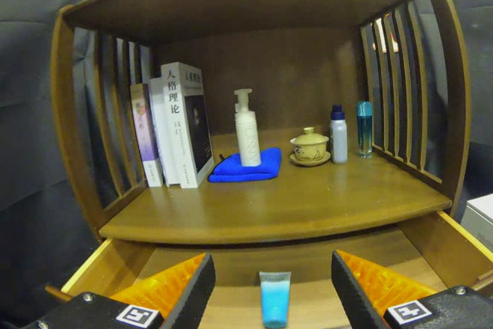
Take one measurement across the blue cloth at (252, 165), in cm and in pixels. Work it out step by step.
True span ≈ 14.4 cm
Edges: (211, 173), (280, 161)
Span in the image = √((280 − 211)² + (173 − 161)²) = 70 px
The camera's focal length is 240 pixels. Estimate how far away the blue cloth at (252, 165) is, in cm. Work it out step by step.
Depth = focal length × true span / span in the image = 240 × 14.4 / 70 = 49.4 cm
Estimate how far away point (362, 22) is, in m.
0.474
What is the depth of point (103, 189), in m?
0.801
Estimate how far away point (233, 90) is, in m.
0.573
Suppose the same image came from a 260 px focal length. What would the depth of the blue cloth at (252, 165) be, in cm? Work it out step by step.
Depth = focal length × true span / span in the image = 260 × 14.4 / 70 = 53.5 cm
